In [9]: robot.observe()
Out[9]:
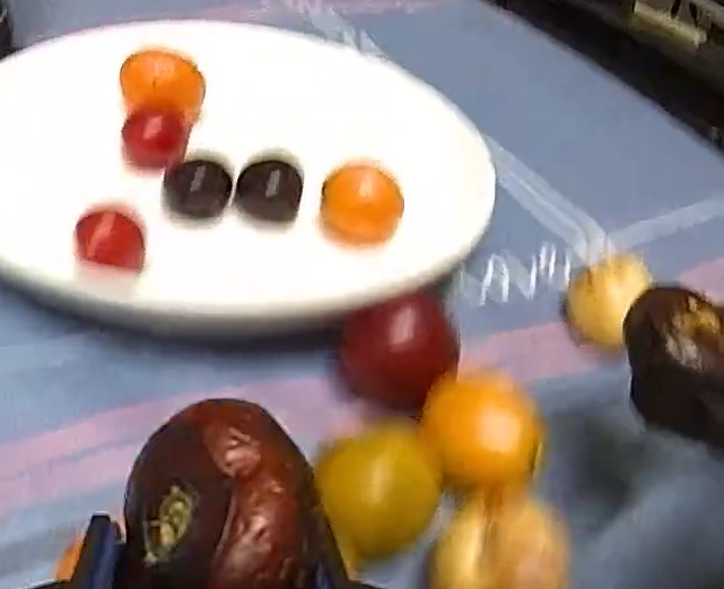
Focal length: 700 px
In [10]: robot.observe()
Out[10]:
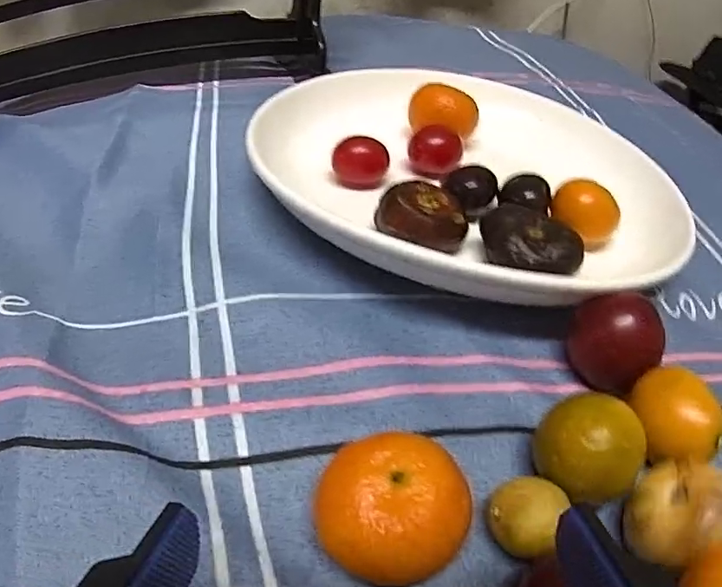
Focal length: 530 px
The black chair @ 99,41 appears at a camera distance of 357 millimeters.
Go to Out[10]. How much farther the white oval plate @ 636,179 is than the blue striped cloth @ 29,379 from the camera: 149 millimeters.
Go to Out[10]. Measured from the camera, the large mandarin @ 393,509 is 127 millimeters away.
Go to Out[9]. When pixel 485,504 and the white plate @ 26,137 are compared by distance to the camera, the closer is pixel 485,504.
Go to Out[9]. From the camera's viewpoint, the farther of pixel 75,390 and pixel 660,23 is pixel 660,23.
